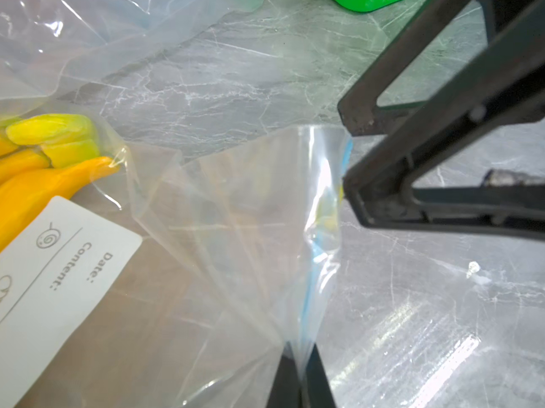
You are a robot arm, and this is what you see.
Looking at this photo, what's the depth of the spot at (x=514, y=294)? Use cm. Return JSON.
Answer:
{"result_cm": 18.5}
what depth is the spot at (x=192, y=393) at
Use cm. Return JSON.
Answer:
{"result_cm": 16.3}
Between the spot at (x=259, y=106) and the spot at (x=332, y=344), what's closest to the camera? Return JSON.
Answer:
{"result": "spot at (x=332, y=344)"}
